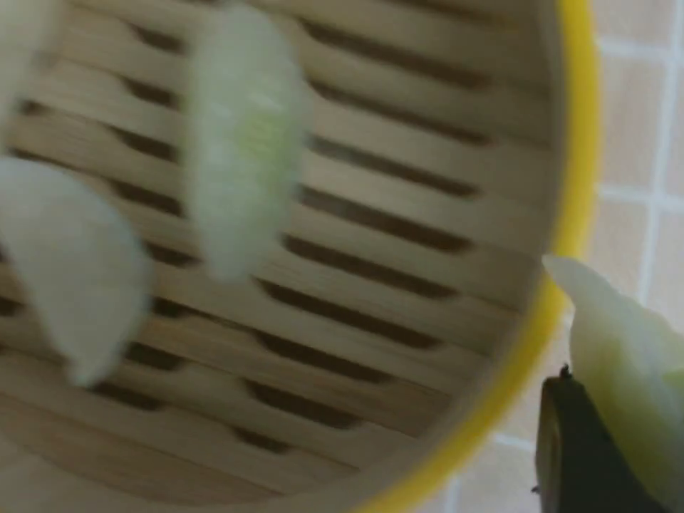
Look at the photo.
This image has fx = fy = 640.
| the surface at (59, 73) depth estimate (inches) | 7.2 |
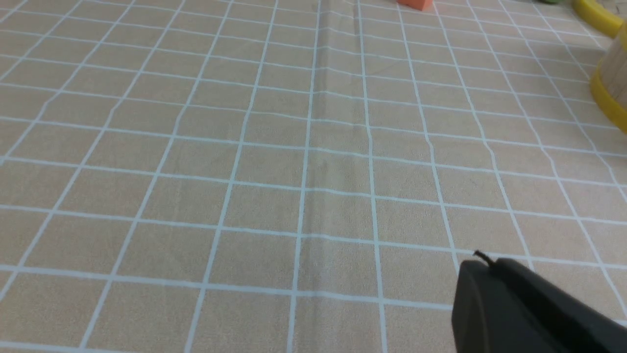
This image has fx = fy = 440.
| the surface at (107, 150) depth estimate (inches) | 11.9 |
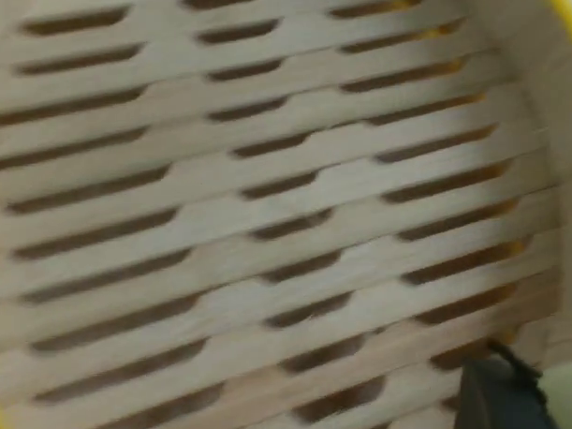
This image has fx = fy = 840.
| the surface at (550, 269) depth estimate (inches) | 11.7 |
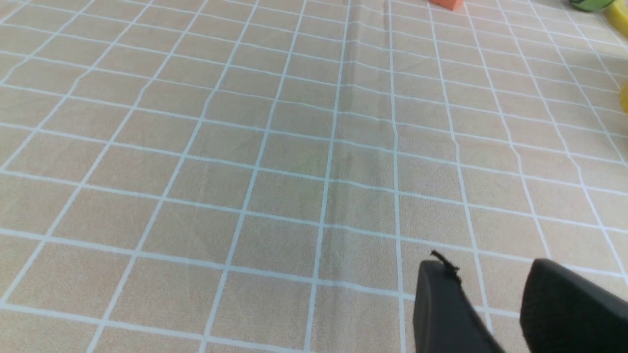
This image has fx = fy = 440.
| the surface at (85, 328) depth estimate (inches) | 8.0 |
